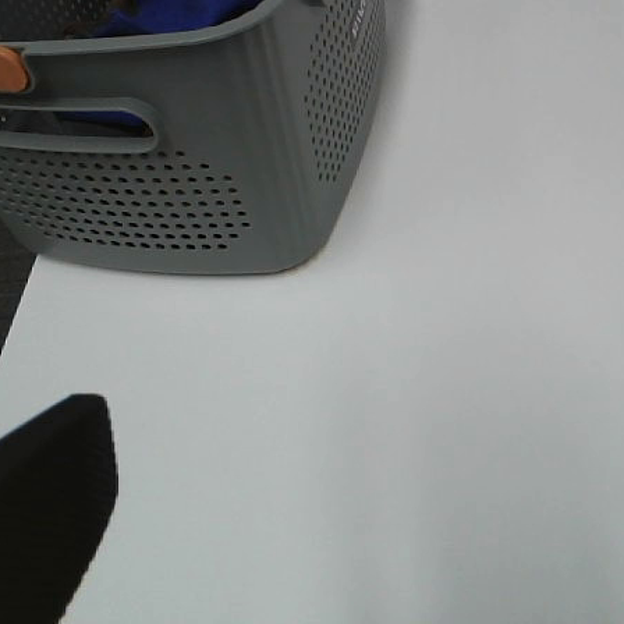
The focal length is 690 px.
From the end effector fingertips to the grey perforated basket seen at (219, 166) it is 28.9cm.
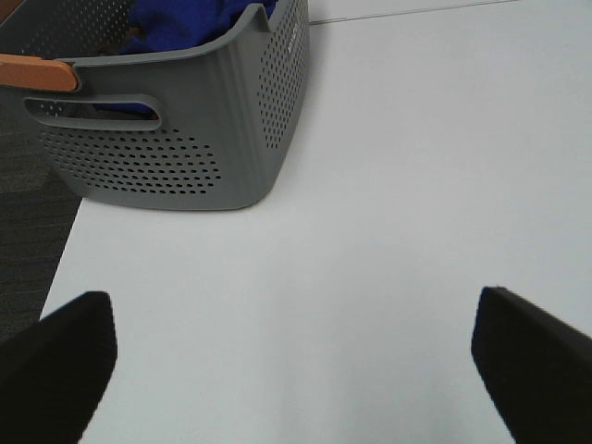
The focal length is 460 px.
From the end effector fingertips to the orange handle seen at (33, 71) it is 31.1cm.
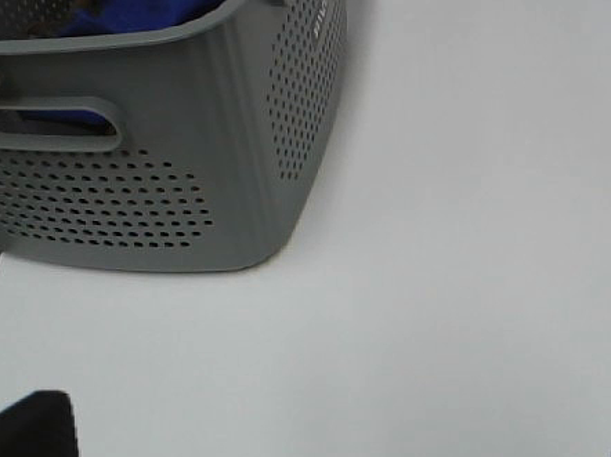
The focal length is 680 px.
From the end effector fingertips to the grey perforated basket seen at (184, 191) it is 30.3cm.
